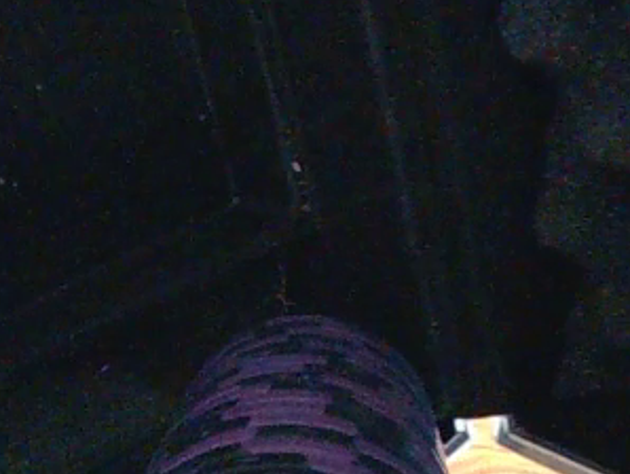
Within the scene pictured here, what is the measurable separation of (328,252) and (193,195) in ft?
0.083

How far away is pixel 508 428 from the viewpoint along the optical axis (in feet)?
0.504

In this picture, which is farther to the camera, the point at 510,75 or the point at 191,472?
the point at 510,75

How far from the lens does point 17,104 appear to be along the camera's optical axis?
0.118 metres

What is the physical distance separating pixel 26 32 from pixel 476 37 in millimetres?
69

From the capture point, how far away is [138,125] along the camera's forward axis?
0.427 feet

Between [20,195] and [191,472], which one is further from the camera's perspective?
[20,195]

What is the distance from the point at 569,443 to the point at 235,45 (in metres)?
0.088

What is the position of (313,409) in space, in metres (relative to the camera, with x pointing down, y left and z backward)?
(0.020, 0.000, -0.094)

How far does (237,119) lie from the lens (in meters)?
0.138

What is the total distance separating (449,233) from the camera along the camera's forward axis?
139mm

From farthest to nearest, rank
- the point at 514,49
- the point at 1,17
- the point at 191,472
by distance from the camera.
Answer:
the point at 514,49 → the point at 1,17 → the point at 191,472

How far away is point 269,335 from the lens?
0.123 meters

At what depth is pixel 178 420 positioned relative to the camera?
0.351 feet

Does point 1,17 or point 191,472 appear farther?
point 1,17

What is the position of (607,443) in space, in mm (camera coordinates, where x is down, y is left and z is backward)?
(35, -50, -141)

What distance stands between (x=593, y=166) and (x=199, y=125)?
6.4cm

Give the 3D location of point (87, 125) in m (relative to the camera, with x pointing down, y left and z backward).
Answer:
(-0.017, 0.034, -0.125)

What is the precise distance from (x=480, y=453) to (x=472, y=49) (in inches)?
4.88

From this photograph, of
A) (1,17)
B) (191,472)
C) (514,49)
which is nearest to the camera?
(191,472)

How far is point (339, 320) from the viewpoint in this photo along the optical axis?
5.23 inches

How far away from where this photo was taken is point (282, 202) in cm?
14.0
